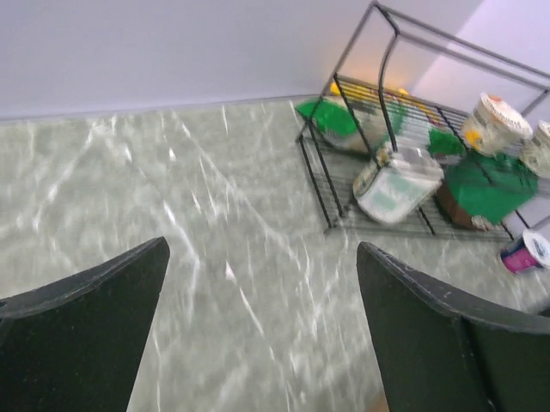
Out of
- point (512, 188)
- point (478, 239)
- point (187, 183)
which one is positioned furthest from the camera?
point (478, 239)

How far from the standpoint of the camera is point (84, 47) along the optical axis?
15.85 inches

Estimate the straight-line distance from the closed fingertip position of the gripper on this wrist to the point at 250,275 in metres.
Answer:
0.283

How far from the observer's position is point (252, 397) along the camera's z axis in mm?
345

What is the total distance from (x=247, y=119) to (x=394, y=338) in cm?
53.1

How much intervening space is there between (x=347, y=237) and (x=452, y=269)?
19.8 centimetres

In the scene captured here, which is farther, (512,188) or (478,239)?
(478,239)

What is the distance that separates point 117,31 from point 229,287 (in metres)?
0.340

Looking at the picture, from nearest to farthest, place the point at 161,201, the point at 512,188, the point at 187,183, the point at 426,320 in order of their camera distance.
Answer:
1. the point at 426,320
2. the point at 161,201
3. the point at 187,183
4. the point at 512,188

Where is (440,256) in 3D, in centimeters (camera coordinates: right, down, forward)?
(28.1, 8.1, 56.5)

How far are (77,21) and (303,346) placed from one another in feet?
1.488

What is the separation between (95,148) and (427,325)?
473mm

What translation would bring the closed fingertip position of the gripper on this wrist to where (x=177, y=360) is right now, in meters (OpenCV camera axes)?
(-0.092, 0.138, 0.191)

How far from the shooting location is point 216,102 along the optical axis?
58.5 centimetres

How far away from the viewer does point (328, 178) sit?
0.545 metres

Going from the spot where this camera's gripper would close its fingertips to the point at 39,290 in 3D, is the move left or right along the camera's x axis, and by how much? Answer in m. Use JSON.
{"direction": "left", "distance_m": 0.056}

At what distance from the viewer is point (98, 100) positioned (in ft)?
1.550

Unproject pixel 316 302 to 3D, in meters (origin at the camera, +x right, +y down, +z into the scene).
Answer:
(0.055, 0.122, 0.434)

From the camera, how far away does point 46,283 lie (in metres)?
0.338

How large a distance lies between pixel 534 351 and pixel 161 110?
55.6 centimetres

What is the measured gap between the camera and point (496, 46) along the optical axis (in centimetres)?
67.4

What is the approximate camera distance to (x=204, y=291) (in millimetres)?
391

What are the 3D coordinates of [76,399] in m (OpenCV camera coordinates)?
(-0.050, 0.049, 0.085)

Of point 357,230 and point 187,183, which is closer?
point 187,183

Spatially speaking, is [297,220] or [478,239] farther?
[478,239]

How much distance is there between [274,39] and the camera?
1.757ft

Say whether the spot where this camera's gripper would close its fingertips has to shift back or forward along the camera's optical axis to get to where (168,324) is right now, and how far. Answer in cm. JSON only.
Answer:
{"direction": "forward", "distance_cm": 20.8}
